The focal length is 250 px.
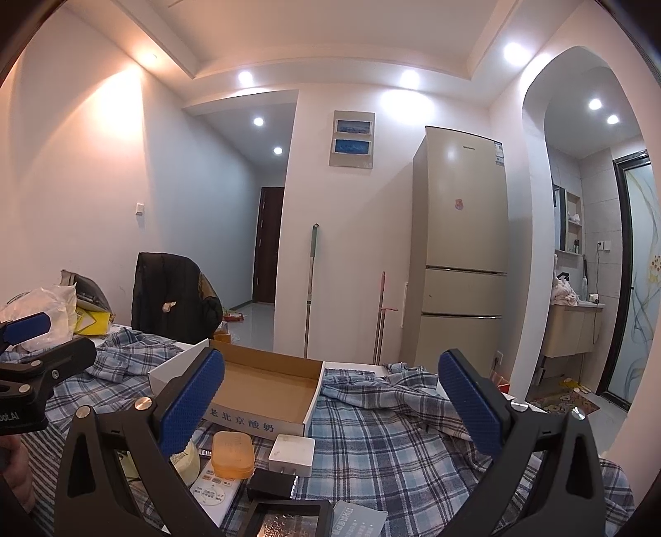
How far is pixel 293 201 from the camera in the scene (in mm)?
1802

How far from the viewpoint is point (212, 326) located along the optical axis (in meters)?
1.480

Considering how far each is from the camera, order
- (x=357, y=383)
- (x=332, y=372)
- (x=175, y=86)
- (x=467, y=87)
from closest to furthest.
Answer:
1. (x=357, y=383)
2. (x=332, y=372)
3. (x=467, y=87)
4. (x=175, y=86)

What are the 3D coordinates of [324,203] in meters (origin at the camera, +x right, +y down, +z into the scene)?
(-0.039, -0.521, 1.779)

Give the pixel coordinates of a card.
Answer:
[360,519]

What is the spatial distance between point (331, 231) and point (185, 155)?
1.861m

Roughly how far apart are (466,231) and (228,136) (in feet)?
10.102

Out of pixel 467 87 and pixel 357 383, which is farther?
pixel 467 87

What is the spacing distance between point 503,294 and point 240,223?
3703 mm

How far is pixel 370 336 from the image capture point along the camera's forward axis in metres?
1.765

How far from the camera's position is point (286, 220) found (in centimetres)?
181.2

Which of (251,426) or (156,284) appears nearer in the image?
(251,426)

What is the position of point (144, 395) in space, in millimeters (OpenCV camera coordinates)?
(-282, 182, 278)

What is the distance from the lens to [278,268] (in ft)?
5.991

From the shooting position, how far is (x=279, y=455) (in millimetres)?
213

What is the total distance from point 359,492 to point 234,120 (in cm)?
319.6

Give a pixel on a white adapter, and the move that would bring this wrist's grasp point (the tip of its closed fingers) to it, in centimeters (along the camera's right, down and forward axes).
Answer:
[292,448], offset (-4.1, 15.1, 9.8)

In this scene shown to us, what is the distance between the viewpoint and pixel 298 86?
68.91 inches

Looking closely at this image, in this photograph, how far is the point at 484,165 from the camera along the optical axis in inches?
46.12

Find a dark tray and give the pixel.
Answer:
[287, 519]
